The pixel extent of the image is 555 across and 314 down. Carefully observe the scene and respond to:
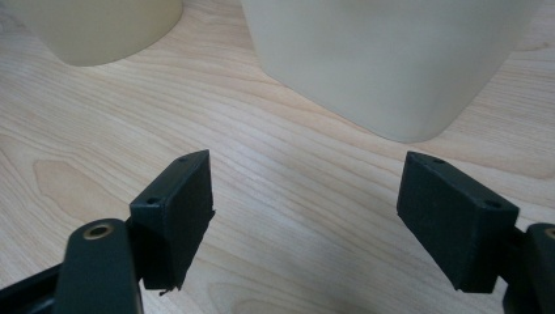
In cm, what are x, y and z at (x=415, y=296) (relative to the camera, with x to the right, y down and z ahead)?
(5.7, 5.7, 11.5)

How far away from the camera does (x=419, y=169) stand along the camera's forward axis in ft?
0.294

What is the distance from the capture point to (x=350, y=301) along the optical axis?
0.118 m

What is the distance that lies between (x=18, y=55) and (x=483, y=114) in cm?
41.2

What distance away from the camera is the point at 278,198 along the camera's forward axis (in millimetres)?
150

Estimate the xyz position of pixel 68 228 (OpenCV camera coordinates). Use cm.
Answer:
(-11.8, 4.0, 16.0)

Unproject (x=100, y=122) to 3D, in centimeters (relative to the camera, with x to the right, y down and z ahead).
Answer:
(-13.0, -2.6, 20.9)

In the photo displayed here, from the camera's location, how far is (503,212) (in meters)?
0.064

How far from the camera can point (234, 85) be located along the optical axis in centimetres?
20.9

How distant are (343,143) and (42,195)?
0.619 ft

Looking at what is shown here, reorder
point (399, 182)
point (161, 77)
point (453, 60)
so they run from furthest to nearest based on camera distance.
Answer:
point (161, 77), point (399, 182), point (453, 60)

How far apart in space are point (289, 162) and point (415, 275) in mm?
82

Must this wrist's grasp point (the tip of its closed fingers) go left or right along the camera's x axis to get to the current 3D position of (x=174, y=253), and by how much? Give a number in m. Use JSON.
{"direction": "left", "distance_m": 0.034}

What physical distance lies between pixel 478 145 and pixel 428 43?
0.075 metres

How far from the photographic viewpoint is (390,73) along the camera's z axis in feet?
0.415

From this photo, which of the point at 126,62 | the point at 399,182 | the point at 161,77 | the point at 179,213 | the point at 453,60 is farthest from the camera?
the point at 126,62

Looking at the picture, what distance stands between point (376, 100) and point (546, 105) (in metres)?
0.101

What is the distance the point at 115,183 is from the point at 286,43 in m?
0.133

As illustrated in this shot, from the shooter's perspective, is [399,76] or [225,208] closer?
[399,76]

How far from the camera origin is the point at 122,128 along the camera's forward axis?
201mm

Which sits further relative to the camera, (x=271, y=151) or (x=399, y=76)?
(x=271, y=151)

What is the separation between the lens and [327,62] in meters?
0.150

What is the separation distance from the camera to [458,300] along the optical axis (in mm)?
112

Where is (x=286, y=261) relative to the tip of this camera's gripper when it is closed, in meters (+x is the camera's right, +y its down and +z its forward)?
(-0.005, 0.040, 0.019)

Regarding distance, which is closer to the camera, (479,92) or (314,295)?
(314,295)

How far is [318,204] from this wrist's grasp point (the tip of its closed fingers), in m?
0.038

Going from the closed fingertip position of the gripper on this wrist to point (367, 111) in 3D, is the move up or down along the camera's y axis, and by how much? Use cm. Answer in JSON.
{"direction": "up", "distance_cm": 3.3}
